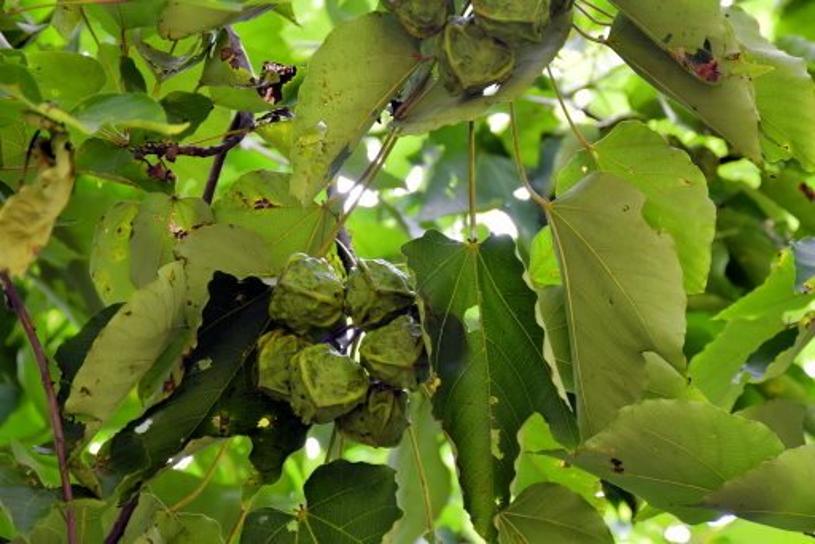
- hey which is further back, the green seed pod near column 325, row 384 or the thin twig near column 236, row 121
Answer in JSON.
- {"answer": "thin twig"}
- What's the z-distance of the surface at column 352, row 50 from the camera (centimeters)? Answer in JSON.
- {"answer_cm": 98.0}
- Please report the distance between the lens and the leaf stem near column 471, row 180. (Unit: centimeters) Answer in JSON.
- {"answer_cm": 105.7}
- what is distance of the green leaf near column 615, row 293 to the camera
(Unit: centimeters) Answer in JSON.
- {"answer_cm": 102.6}
